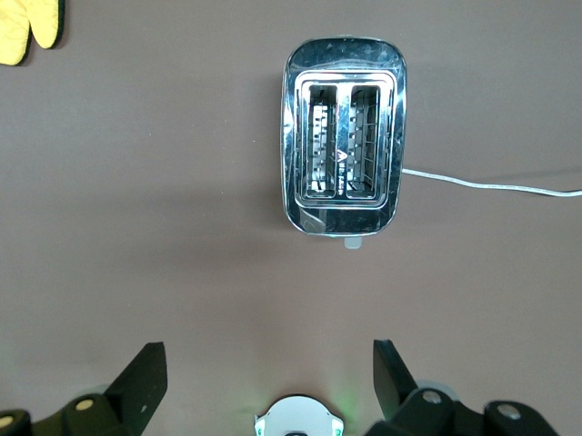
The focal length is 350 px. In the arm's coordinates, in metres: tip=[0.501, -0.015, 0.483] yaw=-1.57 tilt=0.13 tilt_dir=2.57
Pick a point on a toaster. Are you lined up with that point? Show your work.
Toaster: at (344, 135)
Where the gripper would land: (298, 213)
Offset right in the picture: about 0.058 m
Offset up in the picture: about 0.098 m
Picture right, in the arm's axes = (cos(yaw), sin(yaw)) = (cos(-1.57), sin(-1.57)) = (0.001, -1.000)
Picture up, in the arm's axes = (-sin(yaw), cos(yaw)) = (1.000, 0.001)
Move = offset right * picture right + offset up * picture up = 0.058 * (0.001, -1.000) + 0.098 * (1.000, 0.001) = (0.098, -0.058) m
New position = tip + move = (0.501, -0.015) + (0.098, -0.058) = (0.599, -0.073) m
Distance to move = sqrt(0.098^2 + (-0.058)^2) = 0.114 m
Lined up (within 0.02 m)? 0.114 >= 0.02, so no
